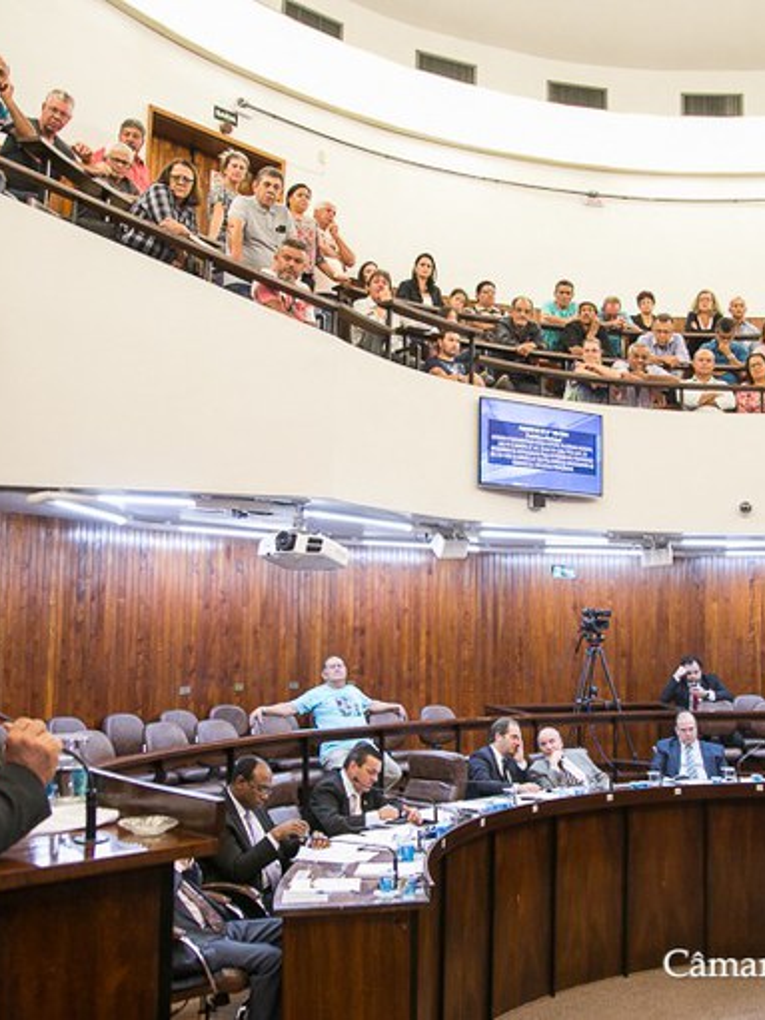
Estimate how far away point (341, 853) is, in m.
4.797
